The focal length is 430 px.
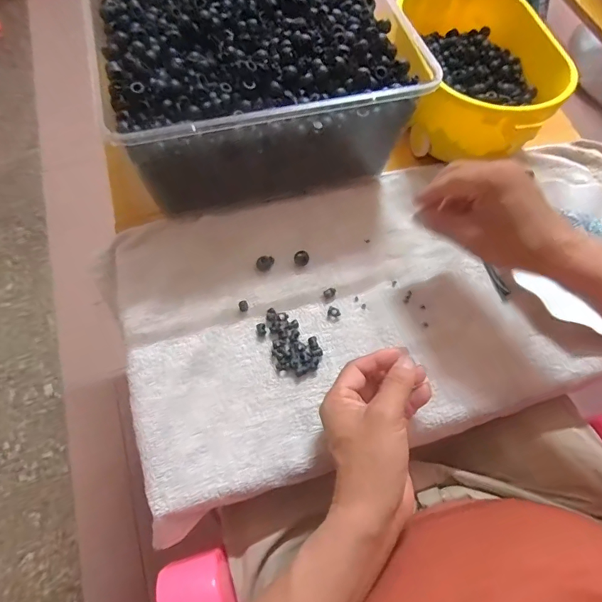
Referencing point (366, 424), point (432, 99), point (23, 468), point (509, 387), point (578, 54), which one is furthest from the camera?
point (578, 54)

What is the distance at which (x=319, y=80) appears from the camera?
0.41 metres

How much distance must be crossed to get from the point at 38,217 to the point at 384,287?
98.5cm

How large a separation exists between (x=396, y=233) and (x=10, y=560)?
850 millimetres

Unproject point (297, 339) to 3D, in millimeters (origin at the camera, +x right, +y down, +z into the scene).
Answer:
(-3, 37, 413)

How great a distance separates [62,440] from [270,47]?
796 millimetres

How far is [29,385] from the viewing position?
886 mm

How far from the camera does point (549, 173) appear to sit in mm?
526

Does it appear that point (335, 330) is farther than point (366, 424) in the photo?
Yes

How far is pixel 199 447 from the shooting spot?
367 mm

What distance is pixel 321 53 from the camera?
416 millimetres

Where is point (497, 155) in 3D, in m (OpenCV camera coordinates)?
(0.222, -0.164, 0.482)

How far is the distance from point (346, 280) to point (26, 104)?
1.30 metres

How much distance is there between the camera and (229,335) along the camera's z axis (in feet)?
1.37

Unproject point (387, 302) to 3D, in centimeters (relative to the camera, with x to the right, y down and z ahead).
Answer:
(8.8, 0.1, 43.9)

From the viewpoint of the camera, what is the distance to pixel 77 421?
87.1cm

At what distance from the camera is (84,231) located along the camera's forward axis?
3.329 feet

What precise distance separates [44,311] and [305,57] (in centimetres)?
84.4

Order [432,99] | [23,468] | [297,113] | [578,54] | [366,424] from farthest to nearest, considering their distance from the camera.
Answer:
[578,54] > [23,468] > [432,99] > [297,113] > [366,424]

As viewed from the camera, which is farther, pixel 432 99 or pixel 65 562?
pixel 65 562

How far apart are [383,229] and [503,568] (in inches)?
12.78

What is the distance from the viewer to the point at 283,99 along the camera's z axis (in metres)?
0.41

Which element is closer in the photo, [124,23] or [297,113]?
[297,113]
